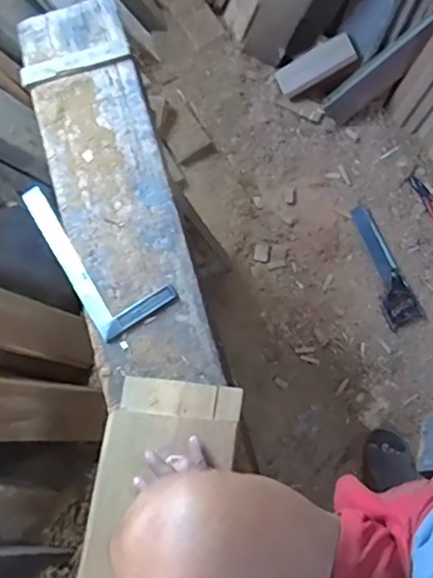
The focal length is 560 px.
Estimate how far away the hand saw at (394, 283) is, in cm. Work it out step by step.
Endpoints: (353, 209), (410, 324)
Real size ≈ 34.6 cm
Apparent size = √((410 - 353)² + (324 - 209)²) = 128 px
Depth = focal length · real size / apparent size = 560 · 34.6 / 128 = 151.4 cm
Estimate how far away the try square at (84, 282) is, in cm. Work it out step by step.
Endpoints: (34, 185), (129, 328)
Real size ≈ 27.8 cm
Apparent size = √((129 - 34)² + (328 - 185)²) = 172 px
Depth = focal length · real size / apparent size = 560 · 27.8 / 172 = 90.5 cm
